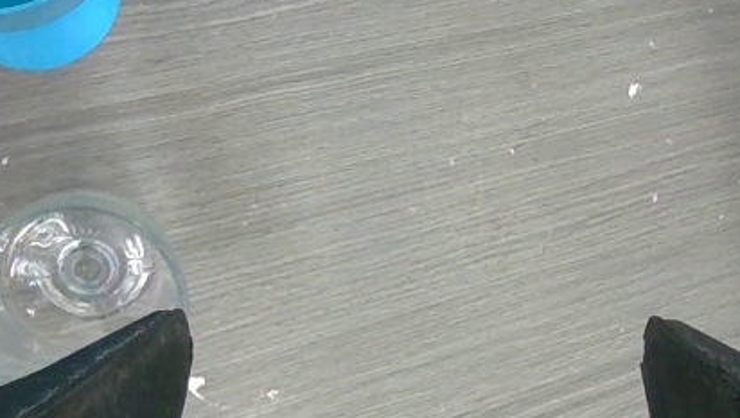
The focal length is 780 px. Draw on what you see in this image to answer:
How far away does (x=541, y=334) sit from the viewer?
419mm

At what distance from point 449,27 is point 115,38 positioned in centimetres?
15.8

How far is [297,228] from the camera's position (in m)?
0.377

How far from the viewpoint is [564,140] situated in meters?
0.414

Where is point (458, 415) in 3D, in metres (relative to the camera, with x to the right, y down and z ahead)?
(0.048, 0.110, 0.409)

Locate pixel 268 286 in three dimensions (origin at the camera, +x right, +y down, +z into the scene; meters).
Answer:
(-0.048, 0.037, 0.376)

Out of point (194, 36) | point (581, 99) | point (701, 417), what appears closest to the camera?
point (701, 417)

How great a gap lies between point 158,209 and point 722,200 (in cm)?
31.7

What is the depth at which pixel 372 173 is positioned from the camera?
15.20 inches

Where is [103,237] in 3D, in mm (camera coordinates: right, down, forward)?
(-100, 11, 301)

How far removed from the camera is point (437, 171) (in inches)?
15.55

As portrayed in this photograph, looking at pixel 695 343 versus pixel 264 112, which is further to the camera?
pixel 264 112

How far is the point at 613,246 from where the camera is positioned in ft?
1.403

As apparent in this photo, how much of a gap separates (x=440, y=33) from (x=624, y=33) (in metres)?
0.108

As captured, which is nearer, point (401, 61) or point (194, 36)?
point (194, 36)

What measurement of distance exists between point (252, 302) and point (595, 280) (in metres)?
0.190

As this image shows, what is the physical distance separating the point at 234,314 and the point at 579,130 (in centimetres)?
20.5

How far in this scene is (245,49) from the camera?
0.364 meters

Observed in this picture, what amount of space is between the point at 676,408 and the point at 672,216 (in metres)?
0.337

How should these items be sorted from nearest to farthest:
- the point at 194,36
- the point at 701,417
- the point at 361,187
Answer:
the point at 701,417
the point at 194,36
the point at 361,187

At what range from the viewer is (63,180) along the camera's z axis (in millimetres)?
347

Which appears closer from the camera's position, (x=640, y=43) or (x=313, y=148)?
(x=313, y=148)

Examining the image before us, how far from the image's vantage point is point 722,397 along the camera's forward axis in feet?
0.348
